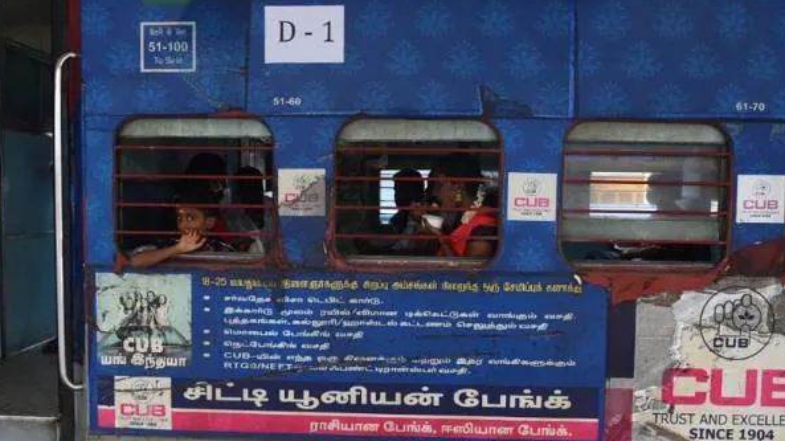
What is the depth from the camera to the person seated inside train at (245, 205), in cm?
321.1
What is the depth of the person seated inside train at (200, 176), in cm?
319.9
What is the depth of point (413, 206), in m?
3.17
